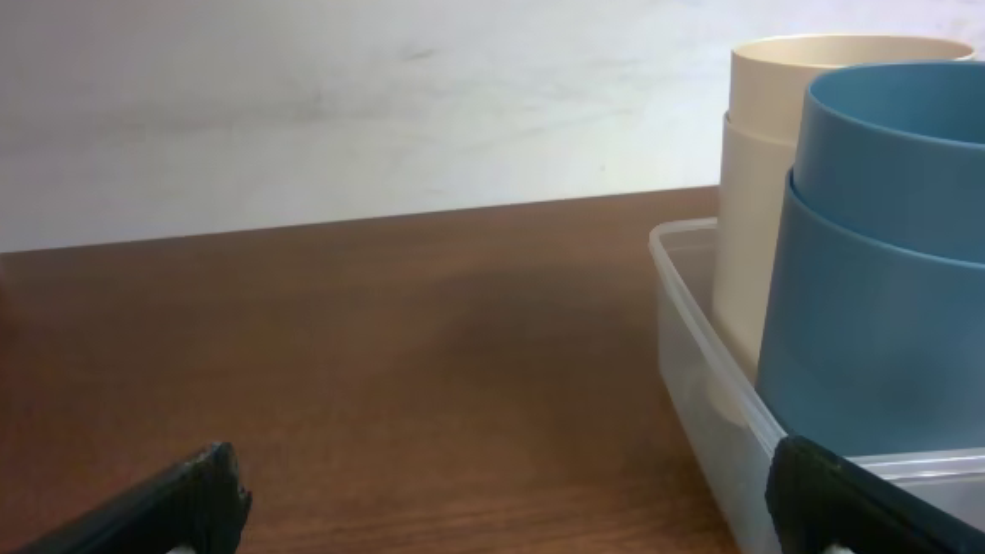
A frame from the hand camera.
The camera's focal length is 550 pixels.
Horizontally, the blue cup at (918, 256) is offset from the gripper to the right.
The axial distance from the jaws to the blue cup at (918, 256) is 0.062 m.
